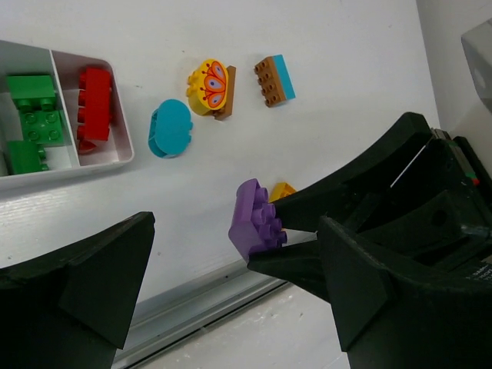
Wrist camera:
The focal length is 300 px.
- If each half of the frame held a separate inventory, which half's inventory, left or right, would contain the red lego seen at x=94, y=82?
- left
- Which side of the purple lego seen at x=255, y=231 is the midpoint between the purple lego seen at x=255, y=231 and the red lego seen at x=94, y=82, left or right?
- left
